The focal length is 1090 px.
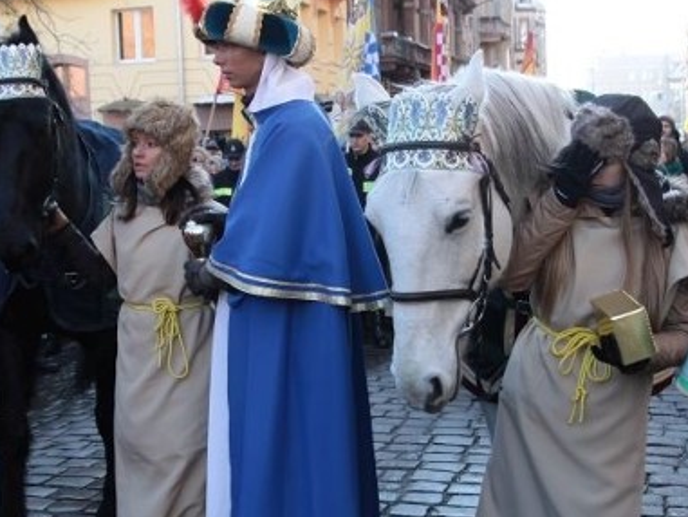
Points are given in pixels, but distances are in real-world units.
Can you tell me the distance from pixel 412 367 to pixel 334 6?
33896mm

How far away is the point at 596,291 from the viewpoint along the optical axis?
322 cm

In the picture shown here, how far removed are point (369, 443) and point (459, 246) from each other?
3.48 ft

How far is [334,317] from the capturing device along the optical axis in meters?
3.61

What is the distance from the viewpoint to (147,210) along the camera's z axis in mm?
4422

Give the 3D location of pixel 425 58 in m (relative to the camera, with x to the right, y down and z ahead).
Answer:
(3.30, -8.11, 45.15)

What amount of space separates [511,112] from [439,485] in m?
3.15

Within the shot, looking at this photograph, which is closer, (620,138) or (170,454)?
(620,138)

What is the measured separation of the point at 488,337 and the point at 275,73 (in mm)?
1167

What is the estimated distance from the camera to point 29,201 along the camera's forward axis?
4613 millimetres

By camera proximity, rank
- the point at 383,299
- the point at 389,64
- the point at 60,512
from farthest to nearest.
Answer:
the point at 389,64, the point at 60,512, the point at 383,299

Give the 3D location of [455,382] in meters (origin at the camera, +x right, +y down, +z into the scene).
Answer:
(0.32, 0.36, 3.13)

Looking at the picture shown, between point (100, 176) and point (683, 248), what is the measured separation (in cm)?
332

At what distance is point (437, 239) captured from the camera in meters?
3.16

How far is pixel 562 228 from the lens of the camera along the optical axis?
320 centimetres

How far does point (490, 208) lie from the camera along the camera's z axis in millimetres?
3302

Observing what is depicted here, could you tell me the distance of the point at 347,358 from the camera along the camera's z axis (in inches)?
144

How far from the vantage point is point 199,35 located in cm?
387

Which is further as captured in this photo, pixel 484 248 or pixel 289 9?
pixel 289 9

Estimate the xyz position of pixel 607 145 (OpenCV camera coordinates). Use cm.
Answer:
(74, -32, 312)

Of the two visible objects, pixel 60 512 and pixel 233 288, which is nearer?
pixel 233 288

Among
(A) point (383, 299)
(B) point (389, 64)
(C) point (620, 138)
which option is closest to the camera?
(C) point (620, 138)

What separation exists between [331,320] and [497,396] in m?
0.64
